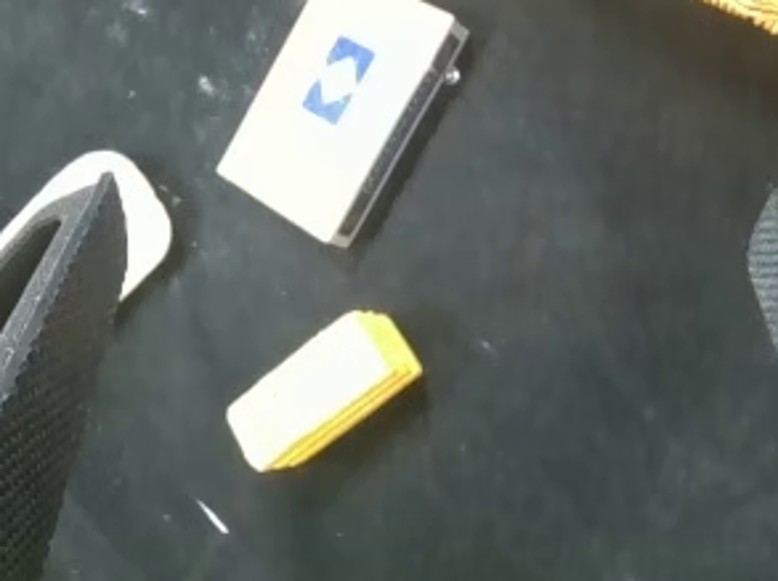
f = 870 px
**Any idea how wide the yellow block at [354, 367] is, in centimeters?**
About 3.2cm across.

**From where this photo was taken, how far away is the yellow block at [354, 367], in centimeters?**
Approximately 30.4cm.

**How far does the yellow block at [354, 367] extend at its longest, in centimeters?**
close to 7.2cm

